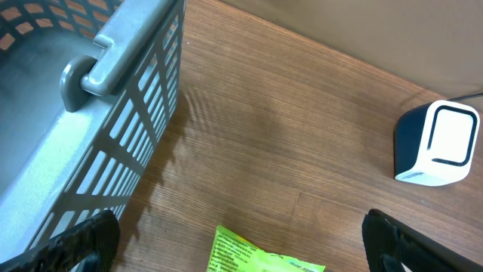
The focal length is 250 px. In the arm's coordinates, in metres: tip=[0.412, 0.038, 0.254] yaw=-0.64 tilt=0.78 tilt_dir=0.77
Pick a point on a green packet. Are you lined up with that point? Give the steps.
Green packet: pixel (235, 257)
Spot straight below the gripper: (210, 217)
Error right in the image ≈ 0.032 m
Error up in the image ≈ -0.047 m
Image right, in the arm's axes = (cos(yaw), sin(yaw)) = (cos(-0.64), sin(-0.64)) = (0.802, -0.597)
Image up, in the arm's axes = (-sin(yaw), cos(yaw)) = (0.597, 0.802)
Move = error right · image right + error up · image up = 0.032 · (0.802, -0.597) + (-0.047) · (0.597, 0.802) = (-0.002, -0.057) m
Target = tip + move = (0.412, 0.038) + (-0.002, -0.057) = (0.410, -0.019) m
Length of the move = √((-0.002)² + (-0.057)²) = 0.057 m
Lined up (within 0.02 m)? 0.057 ≥ 0.02, so no
